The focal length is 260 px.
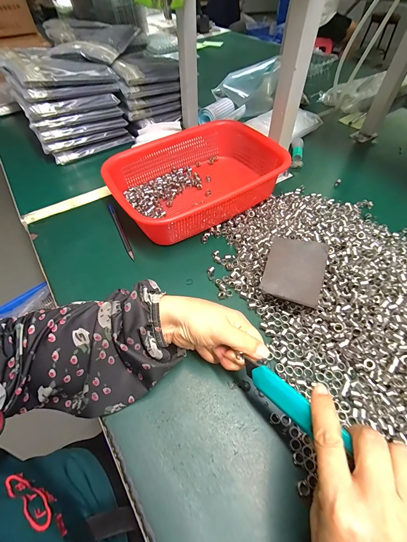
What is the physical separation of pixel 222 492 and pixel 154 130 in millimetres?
687

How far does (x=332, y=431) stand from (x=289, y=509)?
0.343ft

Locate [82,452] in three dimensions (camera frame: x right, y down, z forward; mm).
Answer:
(-187, 280, 401)

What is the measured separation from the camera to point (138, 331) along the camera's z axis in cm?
24.9

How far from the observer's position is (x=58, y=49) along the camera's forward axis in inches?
23.03

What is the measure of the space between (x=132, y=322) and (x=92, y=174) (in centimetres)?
53.5

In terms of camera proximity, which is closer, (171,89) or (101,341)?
(101,341)

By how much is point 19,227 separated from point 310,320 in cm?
214.8

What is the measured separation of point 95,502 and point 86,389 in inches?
8.26

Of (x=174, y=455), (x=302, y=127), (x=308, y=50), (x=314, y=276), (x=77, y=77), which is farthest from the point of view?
(x=302, y=127)

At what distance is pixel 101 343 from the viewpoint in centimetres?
26.1

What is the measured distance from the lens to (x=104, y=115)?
590mm

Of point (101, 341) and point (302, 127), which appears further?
point (302, 127)

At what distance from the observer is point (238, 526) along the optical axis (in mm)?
220

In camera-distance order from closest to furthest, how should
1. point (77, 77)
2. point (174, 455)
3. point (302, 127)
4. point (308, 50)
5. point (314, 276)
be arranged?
point (174, 455)
point (314, 276)
point (308, 50)
point (77, 77)
point (302, 127)

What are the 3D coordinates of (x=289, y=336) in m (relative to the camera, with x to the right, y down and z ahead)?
(0.105, 0.080, 0.318)

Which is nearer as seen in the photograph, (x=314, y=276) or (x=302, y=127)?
(x=314, y=276)

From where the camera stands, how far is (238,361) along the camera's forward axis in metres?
0.252

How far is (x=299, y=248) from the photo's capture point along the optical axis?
32.8cm

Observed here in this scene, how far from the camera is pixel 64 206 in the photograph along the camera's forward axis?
0.491 m

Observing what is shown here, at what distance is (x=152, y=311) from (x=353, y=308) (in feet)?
0.779

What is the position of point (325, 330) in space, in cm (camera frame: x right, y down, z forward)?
(14.7, 7.2, 31.4)

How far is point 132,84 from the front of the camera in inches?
22.22
